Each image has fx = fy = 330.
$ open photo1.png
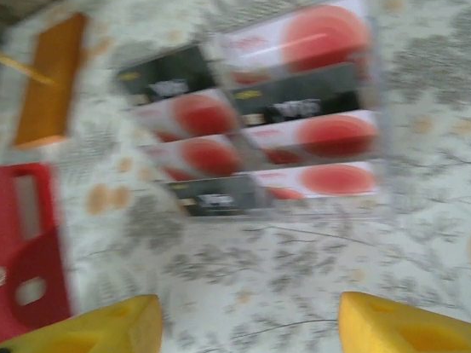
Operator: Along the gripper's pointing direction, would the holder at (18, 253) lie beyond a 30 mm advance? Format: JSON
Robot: {"value": true}
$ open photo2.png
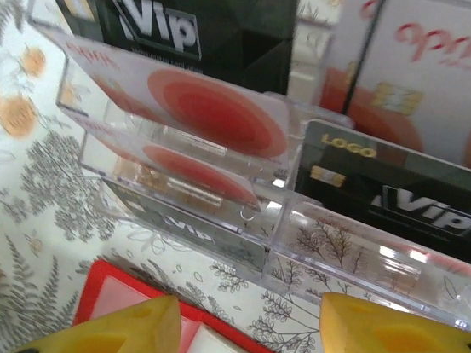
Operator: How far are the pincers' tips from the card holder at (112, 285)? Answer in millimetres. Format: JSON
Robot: {"value_mm": 141}
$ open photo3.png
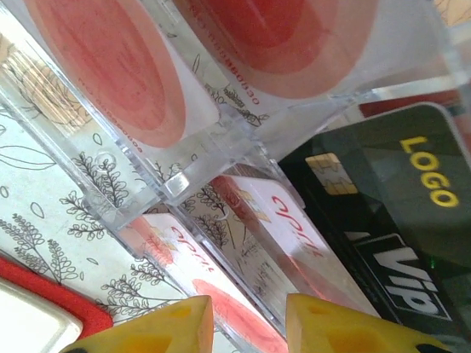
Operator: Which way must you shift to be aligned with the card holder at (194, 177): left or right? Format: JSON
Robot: {"value": "left"}
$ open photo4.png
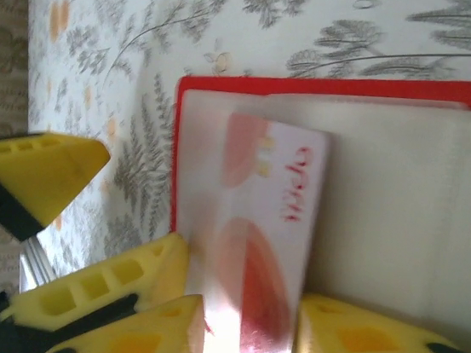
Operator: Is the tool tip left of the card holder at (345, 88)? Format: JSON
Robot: {"value": true}
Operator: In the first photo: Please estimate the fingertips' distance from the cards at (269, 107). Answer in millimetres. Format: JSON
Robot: {"value_mm": 163}
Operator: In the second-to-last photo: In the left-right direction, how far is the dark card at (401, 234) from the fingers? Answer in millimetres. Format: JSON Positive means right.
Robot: {"right_mm": 32}
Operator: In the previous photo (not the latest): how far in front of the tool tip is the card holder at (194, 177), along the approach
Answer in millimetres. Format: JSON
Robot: {"value_mm": 11}
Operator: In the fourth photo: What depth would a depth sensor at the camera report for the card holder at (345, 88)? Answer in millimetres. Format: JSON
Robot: {"value_mm": 89}
